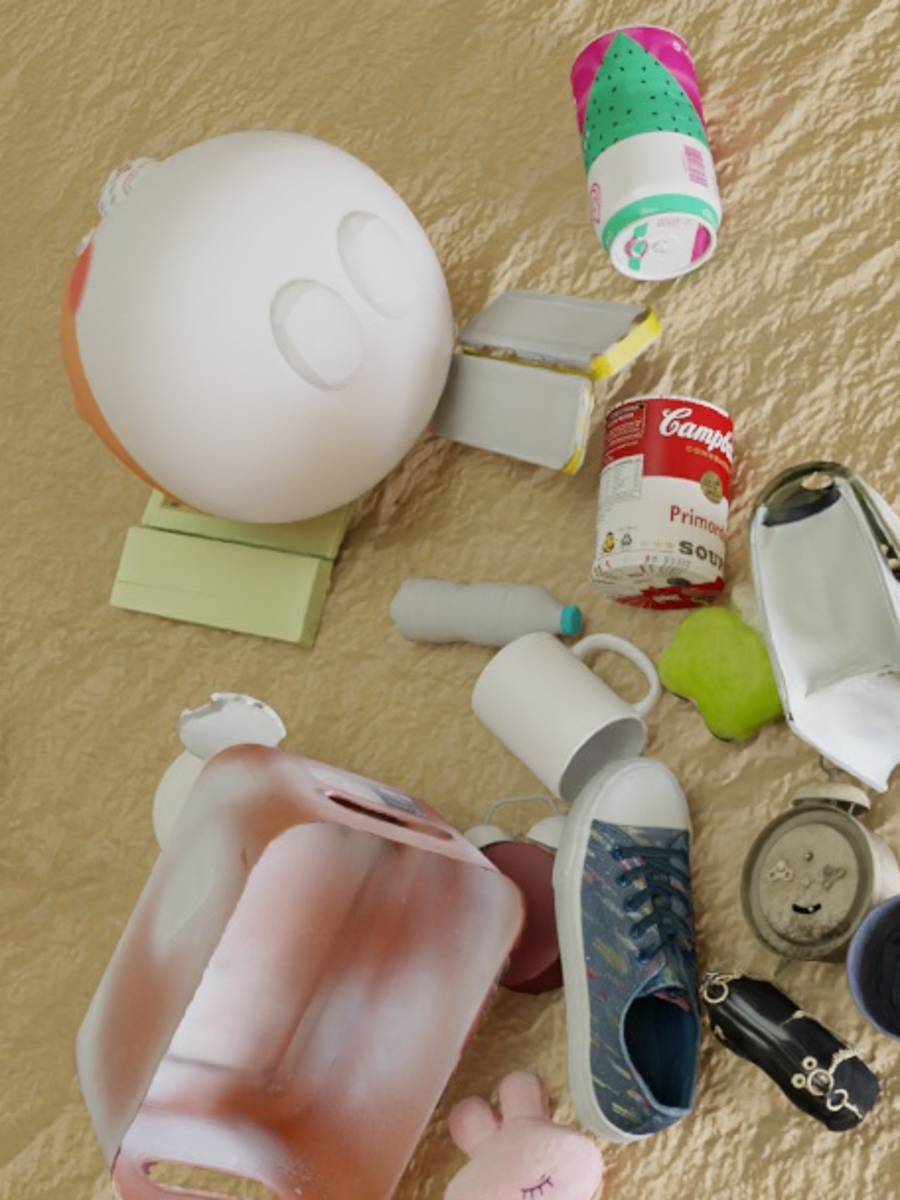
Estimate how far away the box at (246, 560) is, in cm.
136.0
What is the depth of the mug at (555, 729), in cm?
117.9
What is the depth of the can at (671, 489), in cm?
117.9
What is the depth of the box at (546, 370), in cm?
123.8
